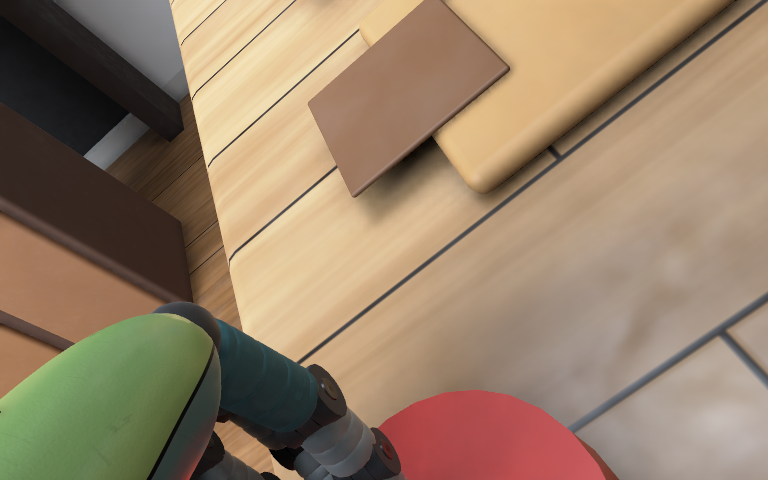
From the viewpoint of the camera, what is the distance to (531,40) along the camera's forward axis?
27.8 centimetres

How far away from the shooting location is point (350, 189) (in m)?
0.29

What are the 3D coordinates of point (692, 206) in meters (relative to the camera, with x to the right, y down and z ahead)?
(0.098, -0.011, 0.215)

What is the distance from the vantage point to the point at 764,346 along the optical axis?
0.18m

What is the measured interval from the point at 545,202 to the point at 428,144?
74 mm

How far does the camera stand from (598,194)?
9.35 inches

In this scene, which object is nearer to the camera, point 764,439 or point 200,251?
point 764,439

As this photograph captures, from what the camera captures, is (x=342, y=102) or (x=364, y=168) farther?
(x=342, y=102)

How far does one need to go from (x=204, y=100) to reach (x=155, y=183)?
2.20 metres

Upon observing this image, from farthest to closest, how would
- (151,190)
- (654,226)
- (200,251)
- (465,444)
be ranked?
(151,190), (200,251), (654,226), (465,444)

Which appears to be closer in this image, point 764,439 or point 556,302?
point 764,439

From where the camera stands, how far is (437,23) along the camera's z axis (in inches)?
12.50

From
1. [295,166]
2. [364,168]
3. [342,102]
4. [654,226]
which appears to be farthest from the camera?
[295,166]

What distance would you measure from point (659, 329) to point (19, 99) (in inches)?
116.29

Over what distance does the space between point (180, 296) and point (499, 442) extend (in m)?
1.86

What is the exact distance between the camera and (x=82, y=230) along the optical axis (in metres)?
1.75

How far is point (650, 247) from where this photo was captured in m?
0.22

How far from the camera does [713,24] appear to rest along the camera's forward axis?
246 millimetres

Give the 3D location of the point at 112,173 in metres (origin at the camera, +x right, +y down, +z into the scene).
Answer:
(-1.134, -0.278, 2.816)

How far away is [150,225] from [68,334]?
15.79 inches

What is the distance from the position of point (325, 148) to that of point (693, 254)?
0.20 m

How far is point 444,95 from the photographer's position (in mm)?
288

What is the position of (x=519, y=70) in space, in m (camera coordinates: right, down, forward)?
(0.055, -0.069, 0.273)
